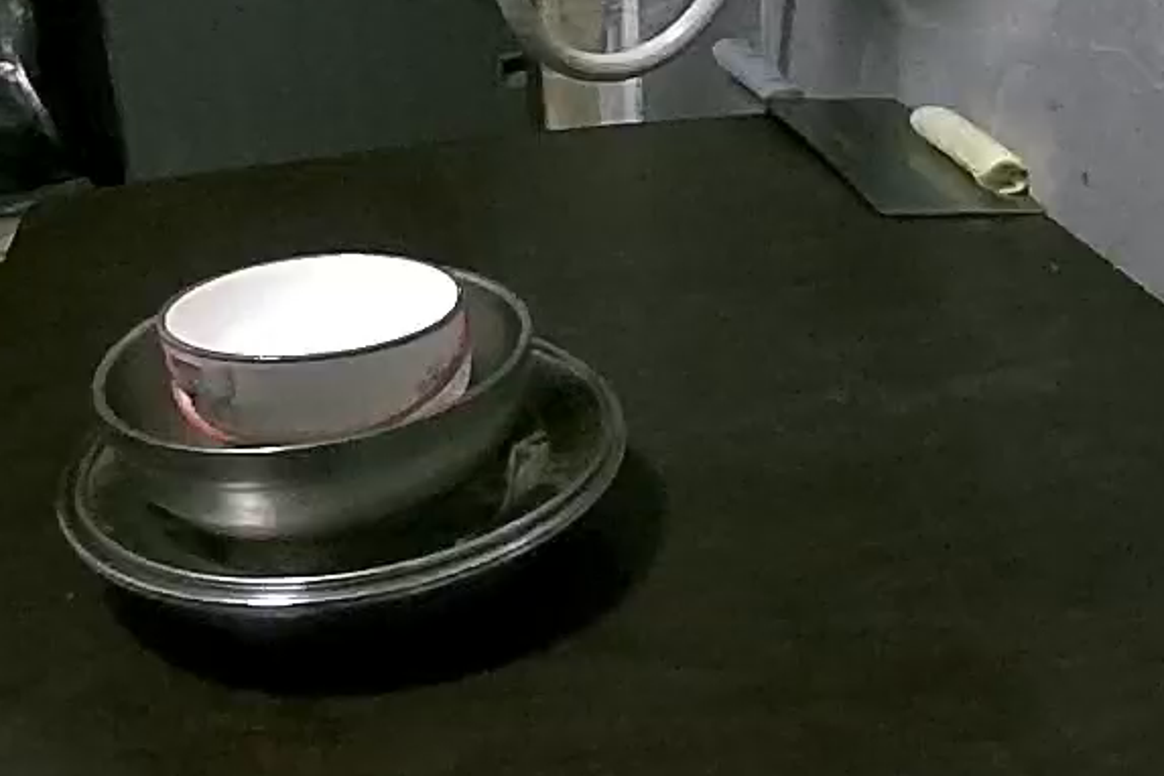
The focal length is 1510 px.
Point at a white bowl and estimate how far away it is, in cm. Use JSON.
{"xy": [311, 350], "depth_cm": 39.2}
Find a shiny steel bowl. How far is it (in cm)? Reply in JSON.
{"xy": [324, 488], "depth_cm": 38.5}
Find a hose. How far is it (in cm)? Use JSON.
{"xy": [685, 29], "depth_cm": 96.0}
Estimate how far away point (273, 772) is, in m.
0.355
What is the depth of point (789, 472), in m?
0.474
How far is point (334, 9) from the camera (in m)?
1.338
